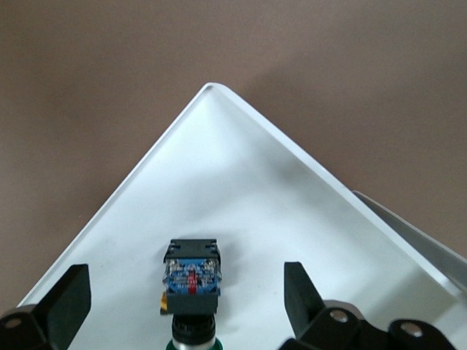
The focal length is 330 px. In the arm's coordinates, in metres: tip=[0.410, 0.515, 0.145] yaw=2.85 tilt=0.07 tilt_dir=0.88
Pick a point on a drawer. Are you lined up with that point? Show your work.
Drawer: at (215, 164)
Going straight down, the gripper lands at: (194, 217)
Gap right in the image ~ 0.014 m
Gap up in the image ~ 0.038 m
Image right, in the arm's axes = (cos(yaw), sin(yaw)) = (cos(2.85), sin(2.85)) = (-0.958, 0.287)
Image up, in the arm's axes = (-sin(yaw), cos(yaw)) = (-0.287, -0.958)
Move = gap right * image right + gap up * image up = 0.014 * (-0.958, 0.287) + 0.038 * (-0.287, -0.958) = (-0.024, -0.032) m
Target = tip + move = (0.410, 0.515) + (-0.024, -0.032) = (0.386, 0.483) m
Length of the move = sqrt((-0.024)**2 + (-0.032)**2) = 0.040 m
Lined up (within 0.02 m)? 0.040 >= 0.02, so no
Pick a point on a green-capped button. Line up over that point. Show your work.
Green-capped button: at (192, 271)
Going straight down, the gripper lands at: (194, 217)
Gap right in the image ~ 0.000 m
Gap up in the image ~ -0.023 m
Image right, in the arm's axes = (cos(yaw), sin(yaw)) = (cos(2.85), sin(2.85)) = (-0.958, 0.287)
Image up, in the arm's axes = (-sin(yaw), cos(yaw)) = (-0.287, -0.958)
Move = gap right * image right + gap up * image up = 0.000 * (-0.958, 0.287) + (-0.023) * (-0.287, -0.958) = (0.007, 0.022) m
Target = tip + move = (0.410, 0.515) + (0.007, 0.022) = (0.417, 0.537) m
Length of the move = sqrt(0.007**2 + 0.022**2) = 0.023 m
Lined up before moving (within 0.02 m)? 0.023 >= 0.02, so no
